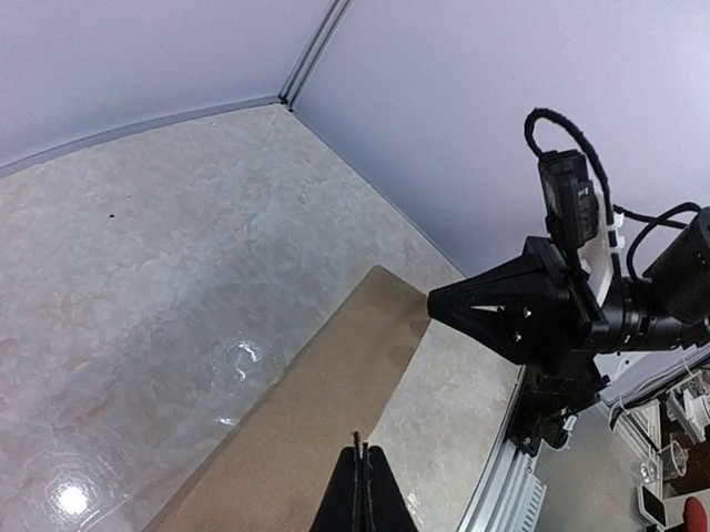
Length of the straight line joining the surface at 227,141 and the surface at 243,313? I need it in meters. Just the number.
0.323

Judging from the image, how far is the surface at 555,357 from the surface at 60,40? I need it in meters. Just the number.
0.587

What's the range from the camera to the surface at 568,311? I need it in meters. Just the number.
0.212

Is the surface at 227,141 at less than 0.99 metres from the camera? (yes/no)
Yes.

Let me know the depth of the surface at 60,40. I need it in meters. Just the number.
0.319

